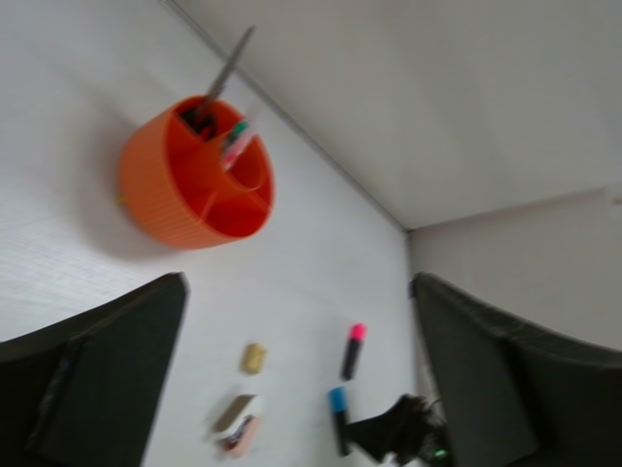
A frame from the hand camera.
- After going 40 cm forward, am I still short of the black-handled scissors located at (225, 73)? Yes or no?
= No
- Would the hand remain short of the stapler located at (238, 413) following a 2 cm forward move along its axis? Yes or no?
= Yes
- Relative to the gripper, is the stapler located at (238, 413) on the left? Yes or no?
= Yes
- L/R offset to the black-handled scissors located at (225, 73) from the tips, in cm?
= 7.7 to the left
